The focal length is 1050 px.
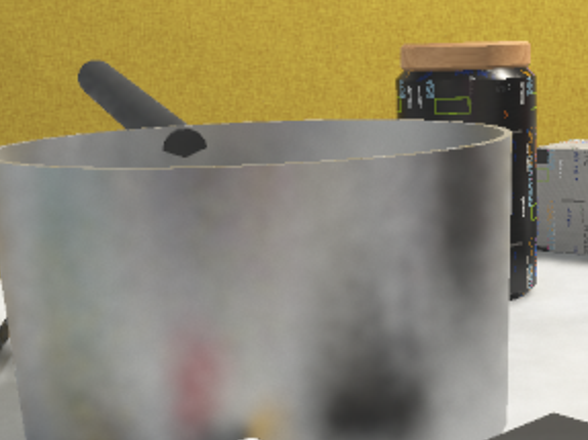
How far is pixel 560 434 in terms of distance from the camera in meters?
0.327

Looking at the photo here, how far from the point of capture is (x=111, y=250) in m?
0.337

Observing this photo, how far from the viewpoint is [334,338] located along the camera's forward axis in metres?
0.335

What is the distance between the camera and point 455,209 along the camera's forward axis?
1.151 feet

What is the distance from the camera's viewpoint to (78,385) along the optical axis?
14.01 inches

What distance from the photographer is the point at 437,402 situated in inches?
14.05

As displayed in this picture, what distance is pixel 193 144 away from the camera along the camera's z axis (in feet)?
1.675

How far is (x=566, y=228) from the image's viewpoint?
0.734 m
